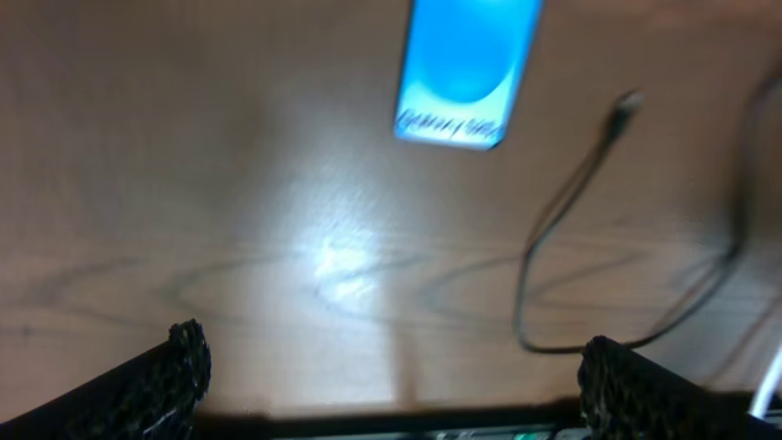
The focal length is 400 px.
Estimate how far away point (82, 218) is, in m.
0.275
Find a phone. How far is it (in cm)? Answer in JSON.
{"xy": [471, 36], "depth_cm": 23.2}
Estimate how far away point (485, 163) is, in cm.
28.7
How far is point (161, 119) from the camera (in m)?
0.249
